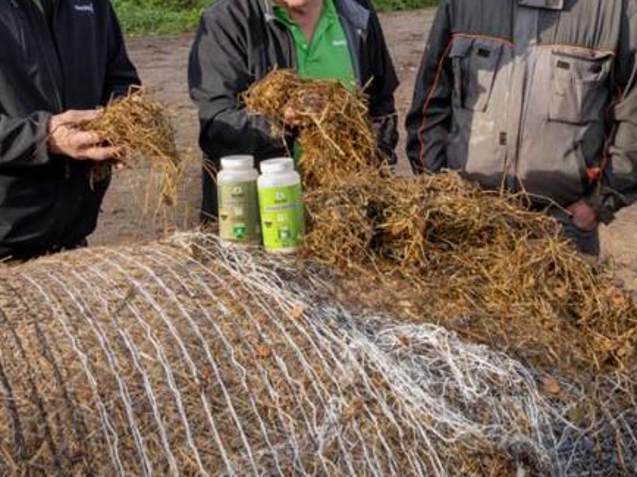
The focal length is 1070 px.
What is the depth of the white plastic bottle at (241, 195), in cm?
283.2
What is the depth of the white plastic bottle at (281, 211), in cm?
281.1
